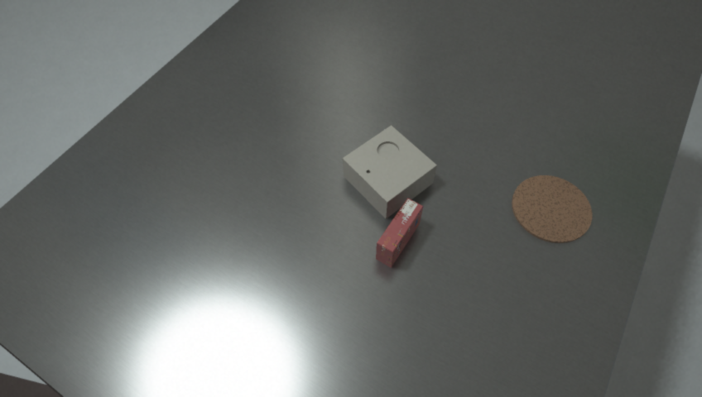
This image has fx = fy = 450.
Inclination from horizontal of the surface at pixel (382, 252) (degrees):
90
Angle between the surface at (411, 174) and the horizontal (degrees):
0
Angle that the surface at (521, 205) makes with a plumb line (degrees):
90
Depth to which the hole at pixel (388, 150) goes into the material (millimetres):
4
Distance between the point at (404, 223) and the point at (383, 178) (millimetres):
71
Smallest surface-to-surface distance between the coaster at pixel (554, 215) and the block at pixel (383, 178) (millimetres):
106
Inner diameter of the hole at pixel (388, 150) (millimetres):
29
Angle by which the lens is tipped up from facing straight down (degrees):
31
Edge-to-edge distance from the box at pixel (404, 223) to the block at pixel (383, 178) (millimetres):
13
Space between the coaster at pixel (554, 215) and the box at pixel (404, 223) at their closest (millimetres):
124
